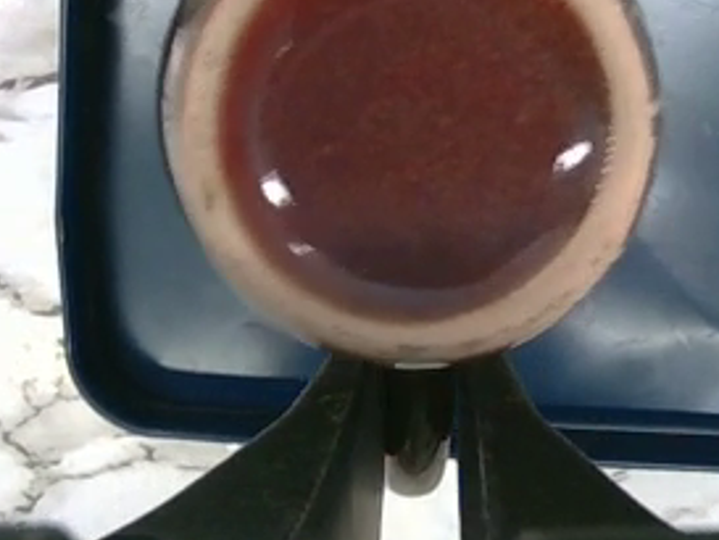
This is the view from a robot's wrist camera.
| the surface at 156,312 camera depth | 7 in |
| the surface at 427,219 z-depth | 4 in |
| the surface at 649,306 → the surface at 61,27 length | 4 in |
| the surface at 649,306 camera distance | 7 in |
